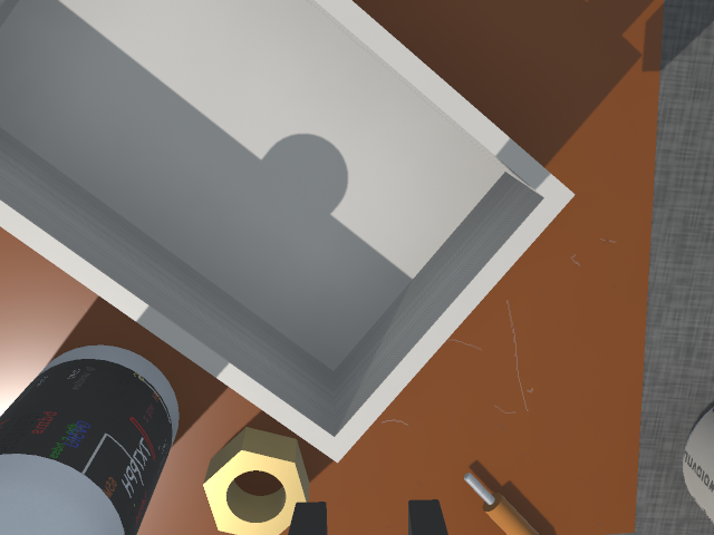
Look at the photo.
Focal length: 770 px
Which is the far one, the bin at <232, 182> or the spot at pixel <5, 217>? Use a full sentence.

Looking at the bin at <232, 182> and the spot at pixel <5, 217>, the one further back is the bin at <232, 182>.

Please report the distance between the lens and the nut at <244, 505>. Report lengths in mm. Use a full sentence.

The camera sees the nut at <244, 505> at a depth of 332 millimetres.

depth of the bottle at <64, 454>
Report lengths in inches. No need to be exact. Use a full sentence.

Measured from the camera, the bottle at <64, 454> is 9 inches away.

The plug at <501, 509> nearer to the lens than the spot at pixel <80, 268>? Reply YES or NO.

NO.

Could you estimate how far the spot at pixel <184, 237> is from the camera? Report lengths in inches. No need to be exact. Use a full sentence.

Measured from the camera, the spot at pixel <184, 237> is 12 inches away.

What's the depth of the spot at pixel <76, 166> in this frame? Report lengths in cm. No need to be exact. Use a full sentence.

From the viewpoint of this photo, the spot at pixel <76, 166> is 30 centimetres away.

